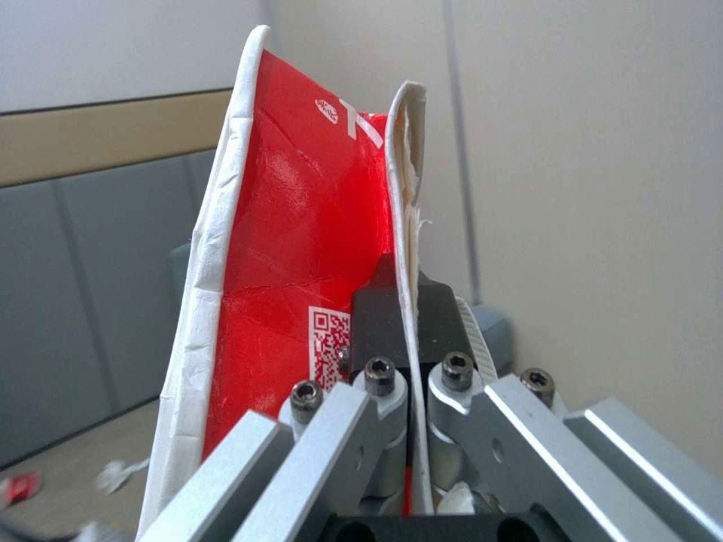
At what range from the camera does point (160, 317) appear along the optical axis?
1624mm

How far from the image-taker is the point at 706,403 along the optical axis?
0.729 meters

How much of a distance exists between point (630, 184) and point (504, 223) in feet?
1.097

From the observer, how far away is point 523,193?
920 mm

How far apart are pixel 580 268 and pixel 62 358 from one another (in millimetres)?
1785

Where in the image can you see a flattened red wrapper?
(286, 242)

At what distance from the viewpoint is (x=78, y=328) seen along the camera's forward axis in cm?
143.9

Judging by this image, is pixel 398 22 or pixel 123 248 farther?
pixel 123 248

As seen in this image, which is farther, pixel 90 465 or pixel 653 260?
pixel 90 465

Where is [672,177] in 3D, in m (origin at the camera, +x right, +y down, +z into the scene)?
(0.541, -0.123, 0.636)

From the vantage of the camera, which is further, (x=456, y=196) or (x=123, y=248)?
(x=123, y=248)

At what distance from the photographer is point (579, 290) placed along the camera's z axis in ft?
2.898

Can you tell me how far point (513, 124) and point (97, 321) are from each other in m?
1.611

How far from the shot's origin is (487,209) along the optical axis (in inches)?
41.09

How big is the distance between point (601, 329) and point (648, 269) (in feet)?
0.579

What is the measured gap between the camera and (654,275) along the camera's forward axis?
72.3 cm

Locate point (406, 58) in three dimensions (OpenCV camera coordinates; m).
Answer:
(0.129, -0.478, 1.097)

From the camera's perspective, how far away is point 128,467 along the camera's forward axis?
1.274 meters
